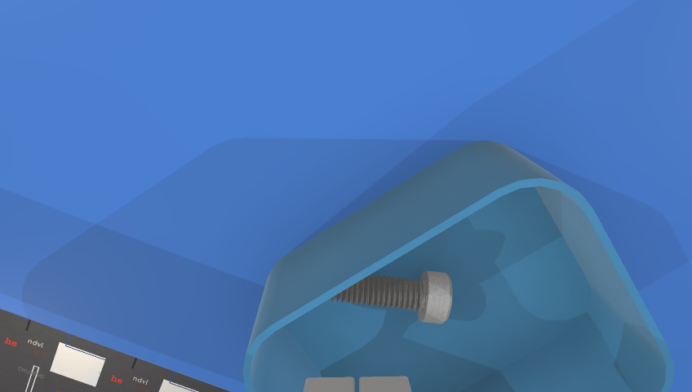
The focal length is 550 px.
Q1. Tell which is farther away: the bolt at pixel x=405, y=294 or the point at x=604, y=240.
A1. the bolt at pixel x=405, y=294

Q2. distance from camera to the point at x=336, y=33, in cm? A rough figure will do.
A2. 25 centimeters

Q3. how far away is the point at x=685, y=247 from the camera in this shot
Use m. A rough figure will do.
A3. 0.28 meters

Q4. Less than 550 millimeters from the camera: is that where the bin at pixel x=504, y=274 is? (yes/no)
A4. yes

